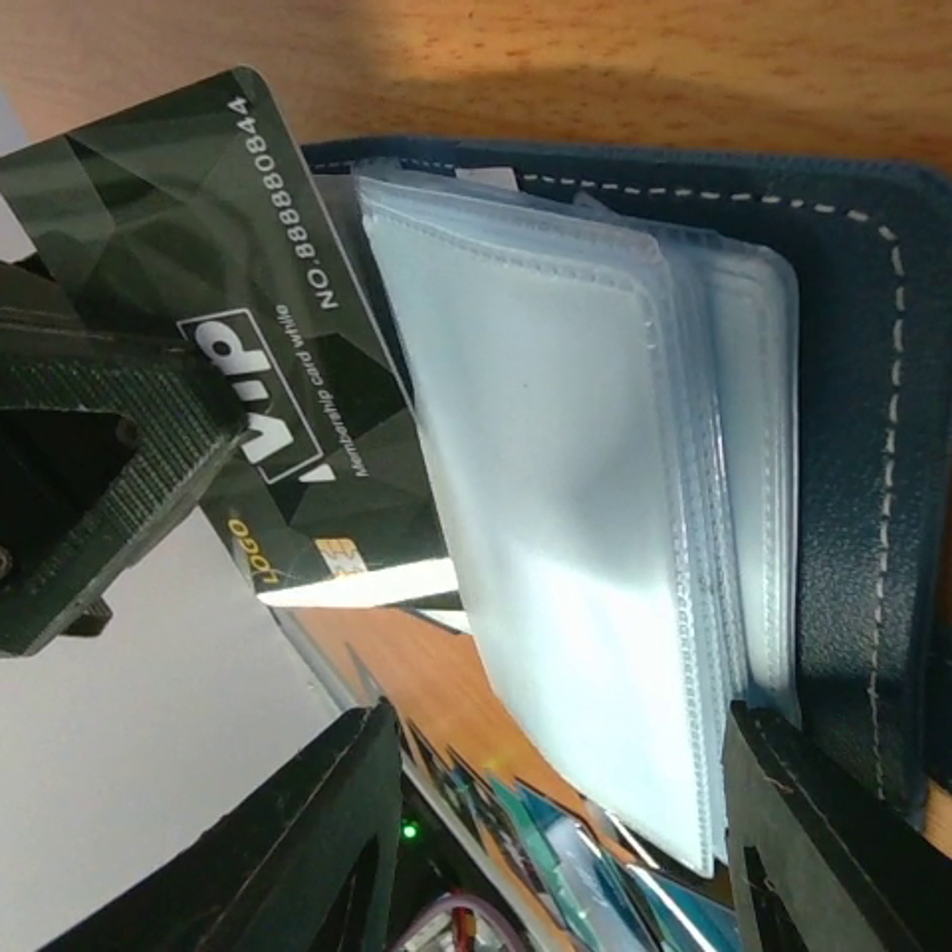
**Question:** Should the camera pan right to bring the black VIP card located at 173,213 to the centre of the shot?
**Answer:** No

**Question:** Suppose the picture is rotated 360 degrees. Which side of the gripper would the black VIP card located at 173,213 then be on, right or left?
**Answer:** Left

